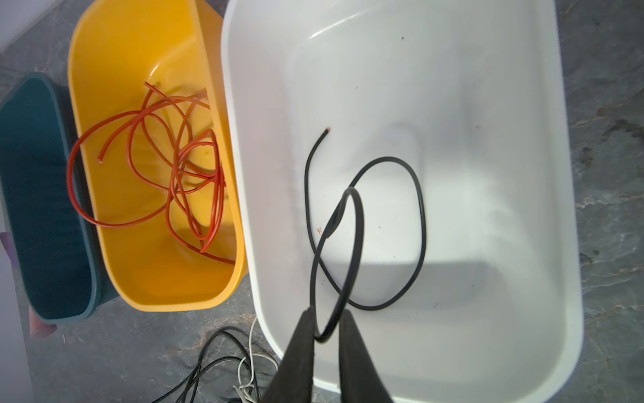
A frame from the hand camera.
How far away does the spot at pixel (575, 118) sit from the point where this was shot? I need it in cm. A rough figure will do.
14 centimetres
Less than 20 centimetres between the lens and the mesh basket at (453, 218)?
I don't see the mesh basket anywhere in the frame.
